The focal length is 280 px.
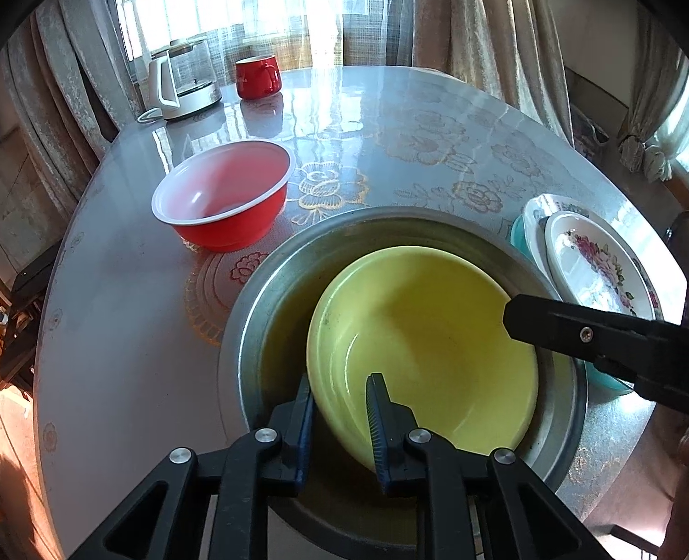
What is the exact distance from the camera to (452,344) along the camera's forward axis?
0.148 meters

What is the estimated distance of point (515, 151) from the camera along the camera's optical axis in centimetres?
35.7

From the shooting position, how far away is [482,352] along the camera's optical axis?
5.45 inches

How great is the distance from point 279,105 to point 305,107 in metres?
0.056

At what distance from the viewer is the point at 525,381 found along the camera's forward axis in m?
0.114

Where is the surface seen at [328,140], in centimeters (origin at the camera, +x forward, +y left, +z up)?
(32.7, 1.9, 17.8)

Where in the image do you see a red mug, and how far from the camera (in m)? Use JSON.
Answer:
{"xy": [257, 76], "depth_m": 0.414}

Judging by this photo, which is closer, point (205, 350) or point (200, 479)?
point (200, 479)

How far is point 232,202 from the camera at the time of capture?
0.807 feet

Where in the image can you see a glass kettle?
(184, 80)

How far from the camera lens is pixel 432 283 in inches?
5.78

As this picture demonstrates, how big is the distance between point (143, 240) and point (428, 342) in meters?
0.267

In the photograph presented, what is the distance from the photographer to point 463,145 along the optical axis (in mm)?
342

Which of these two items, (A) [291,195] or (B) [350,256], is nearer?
(B) [350,256]

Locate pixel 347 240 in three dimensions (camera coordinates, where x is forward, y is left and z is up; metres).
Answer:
(0.154, -0.002, 0.022)

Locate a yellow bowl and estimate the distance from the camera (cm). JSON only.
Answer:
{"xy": [434, 347], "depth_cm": 14.8}

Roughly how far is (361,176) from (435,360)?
0.201 meters

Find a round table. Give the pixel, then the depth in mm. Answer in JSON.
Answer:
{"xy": [112, 307], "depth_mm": 180}

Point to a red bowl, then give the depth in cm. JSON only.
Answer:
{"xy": [225, 197], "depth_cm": 24.1}

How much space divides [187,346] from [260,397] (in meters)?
0.088

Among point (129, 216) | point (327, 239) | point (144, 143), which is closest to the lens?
point (327, 239)

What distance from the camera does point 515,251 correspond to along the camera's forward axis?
14.5 centimetres

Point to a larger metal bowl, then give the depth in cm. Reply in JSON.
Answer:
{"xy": [259, 307], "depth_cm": 12.4}
